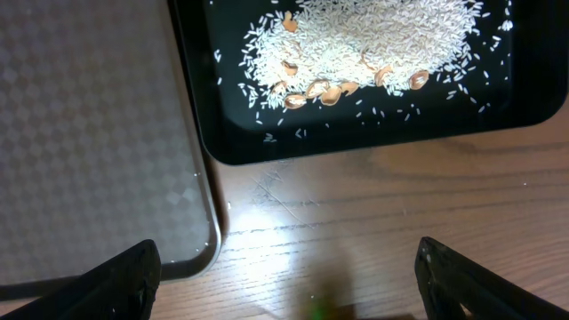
Input: From where the fingers are now, what move reaches the black tray seen at column 526, row 97? Give all three directions. (Unit: inches) No need to be exact.
Output: Right by 8 inches / up by 1 inch / forward by 7 inches
